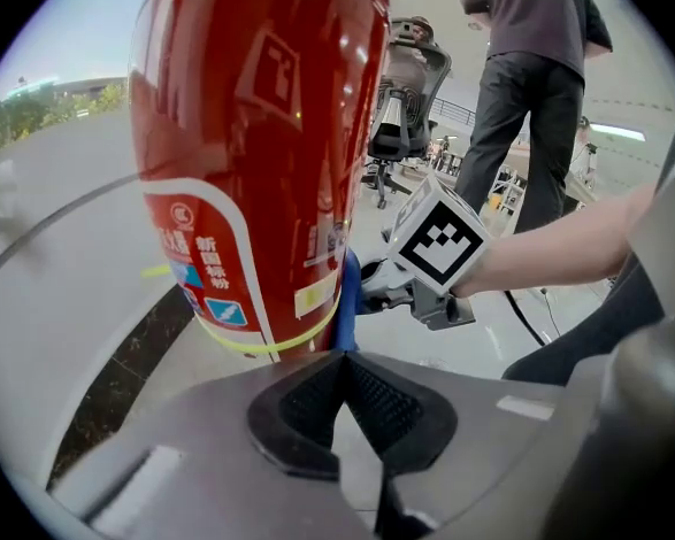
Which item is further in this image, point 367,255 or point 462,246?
point 367,255

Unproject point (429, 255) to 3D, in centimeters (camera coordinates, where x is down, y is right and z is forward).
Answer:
(-1.1, 7.2, 12.7)

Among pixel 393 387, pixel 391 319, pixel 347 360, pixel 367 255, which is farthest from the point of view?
pixel 367 255

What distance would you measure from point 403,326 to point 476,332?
214mm

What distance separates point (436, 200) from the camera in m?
0.107

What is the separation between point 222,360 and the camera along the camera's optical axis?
0.266m

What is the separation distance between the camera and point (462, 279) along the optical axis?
15.6 cm

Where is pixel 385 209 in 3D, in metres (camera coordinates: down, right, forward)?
(-0.381, 0.304, 1.035)

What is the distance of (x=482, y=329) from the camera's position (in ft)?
1.218

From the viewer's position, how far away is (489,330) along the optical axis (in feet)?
1.208

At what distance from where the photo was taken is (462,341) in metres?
0.339

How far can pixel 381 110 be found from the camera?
735 mm

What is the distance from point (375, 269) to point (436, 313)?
0.293 feet

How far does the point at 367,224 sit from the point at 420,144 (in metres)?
0.611

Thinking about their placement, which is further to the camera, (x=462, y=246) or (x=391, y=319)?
(x=391, y=319)

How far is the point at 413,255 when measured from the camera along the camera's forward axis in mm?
130

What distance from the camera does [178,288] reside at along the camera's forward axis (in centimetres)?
27.1

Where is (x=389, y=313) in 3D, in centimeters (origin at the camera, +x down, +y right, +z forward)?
(10.2, 12.1, 39.1)

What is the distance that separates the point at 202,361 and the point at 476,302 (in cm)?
71.5

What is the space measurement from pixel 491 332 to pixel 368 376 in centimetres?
50.6

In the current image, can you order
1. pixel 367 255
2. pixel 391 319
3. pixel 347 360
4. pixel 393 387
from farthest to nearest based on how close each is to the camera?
1. pixel 367 255
2. pixel 391 319
3. pixel 347 360
4. pixel 393 387

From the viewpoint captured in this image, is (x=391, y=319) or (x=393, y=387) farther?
(x=391, y=319)

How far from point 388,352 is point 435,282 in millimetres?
233
